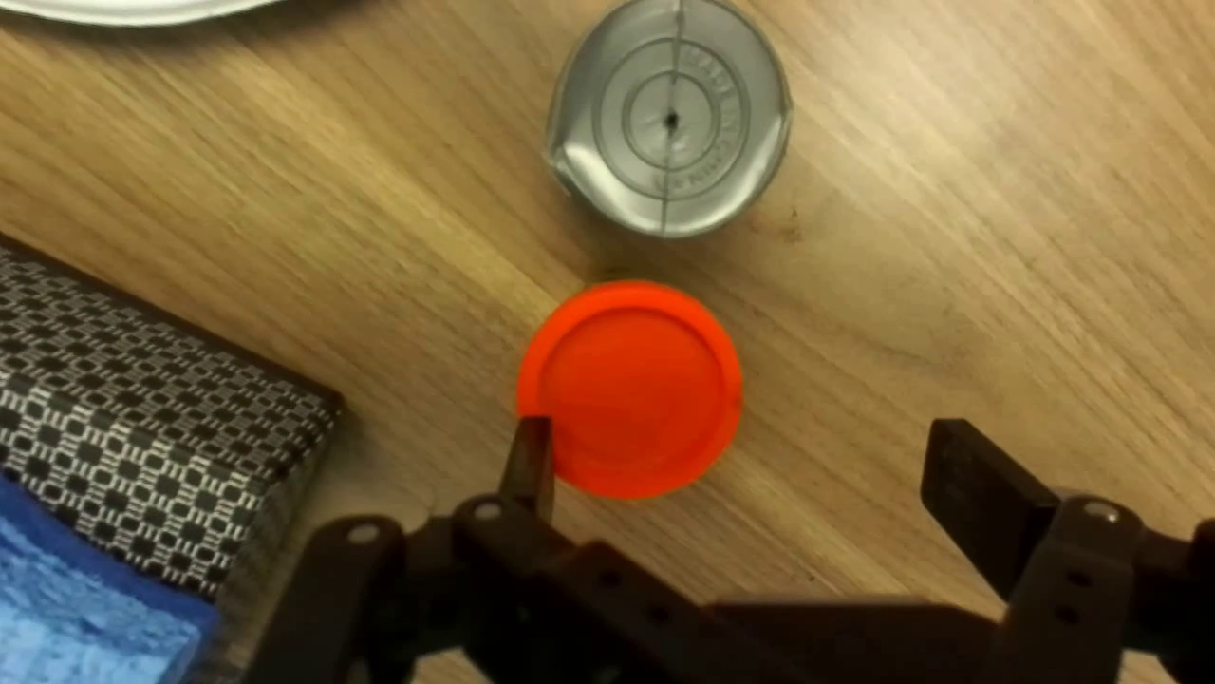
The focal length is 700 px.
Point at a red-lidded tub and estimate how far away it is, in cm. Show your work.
Position in the image: (635, 385)
Edge pixels: (572, 296), (691, 482)
Apparent size = sqrt((691 - 572)^2 + (482 - 296)^2) = 221 px
Physical size ≈ 5.2 cm
Depth = focal length * physical size / apparent size = 700 * 5.2 / 221 = 16.5 cm
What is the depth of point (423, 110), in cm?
18.9
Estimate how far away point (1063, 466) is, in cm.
22.7
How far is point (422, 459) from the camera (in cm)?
22.0
